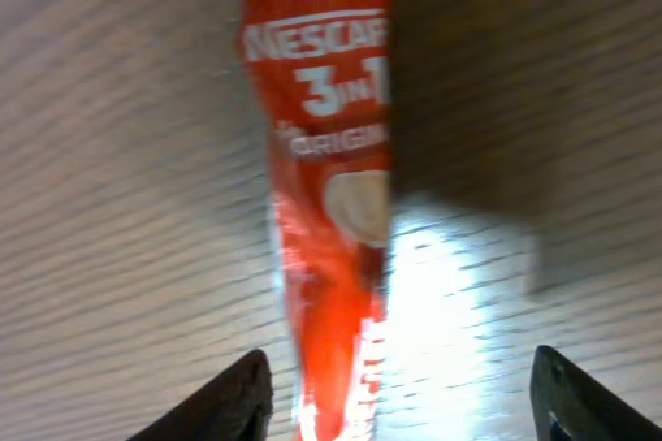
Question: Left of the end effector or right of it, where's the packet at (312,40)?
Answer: left

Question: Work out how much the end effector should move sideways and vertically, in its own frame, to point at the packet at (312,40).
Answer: 1.6 cm to the left, then 7.1 cm up

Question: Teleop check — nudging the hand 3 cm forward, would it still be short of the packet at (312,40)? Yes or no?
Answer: no

